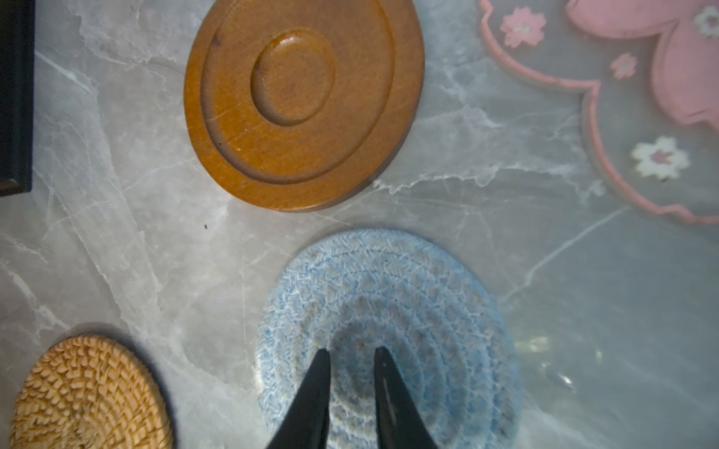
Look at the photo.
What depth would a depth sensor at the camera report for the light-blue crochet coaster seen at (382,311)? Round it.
10 centimetres
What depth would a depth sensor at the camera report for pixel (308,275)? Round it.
11 centimetres
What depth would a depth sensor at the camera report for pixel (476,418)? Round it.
9 centimetres
